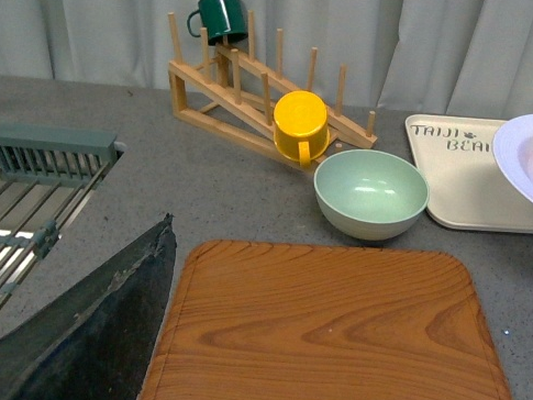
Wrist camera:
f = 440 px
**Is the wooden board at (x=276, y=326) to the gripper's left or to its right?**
Left

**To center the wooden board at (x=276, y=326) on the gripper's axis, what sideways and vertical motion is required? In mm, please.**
44 mm left and 270 mm down

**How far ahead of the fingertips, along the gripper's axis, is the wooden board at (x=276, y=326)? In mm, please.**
About 192 mm

